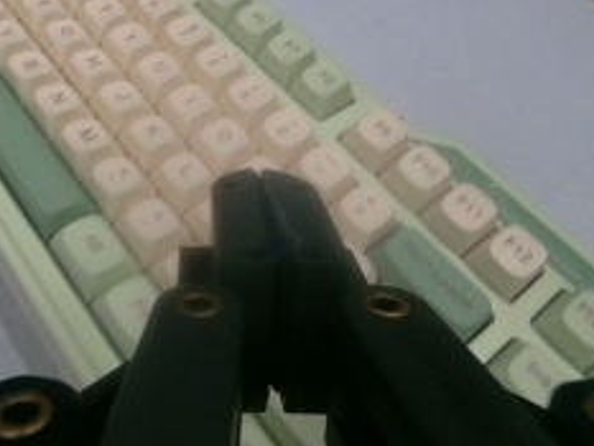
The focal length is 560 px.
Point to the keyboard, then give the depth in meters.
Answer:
[95, 126], 0.172 meters

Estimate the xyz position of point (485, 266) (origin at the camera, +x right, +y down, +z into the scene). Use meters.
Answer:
(0.056, 0.013, 0.178)

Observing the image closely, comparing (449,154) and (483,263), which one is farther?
(449,154)

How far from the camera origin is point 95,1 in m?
0.203

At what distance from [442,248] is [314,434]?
3.10 inches

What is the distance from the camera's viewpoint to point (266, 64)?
20.6cm

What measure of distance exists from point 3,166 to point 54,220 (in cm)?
2.7

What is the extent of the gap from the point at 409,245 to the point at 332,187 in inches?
1.14

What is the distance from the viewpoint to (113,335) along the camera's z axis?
143 millimetres

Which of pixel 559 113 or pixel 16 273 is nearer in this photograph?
pixel 16 273

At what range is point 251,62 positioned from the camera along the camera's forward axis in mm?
209

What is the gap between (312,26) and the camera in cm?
28.2

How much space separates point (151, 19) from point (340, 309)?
16.6 cm

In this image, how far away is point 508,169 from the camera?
260 mm

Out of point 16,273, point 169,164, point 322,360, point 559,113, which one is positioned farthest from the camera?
point 559,113

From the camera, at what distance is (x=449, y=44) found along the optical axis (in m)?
0.305

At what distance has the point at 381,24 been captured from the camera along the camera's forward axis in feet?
0.982

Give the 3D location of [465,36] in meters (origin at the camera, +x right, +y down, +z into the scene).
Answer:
(0.089, -0.101, 0.313)
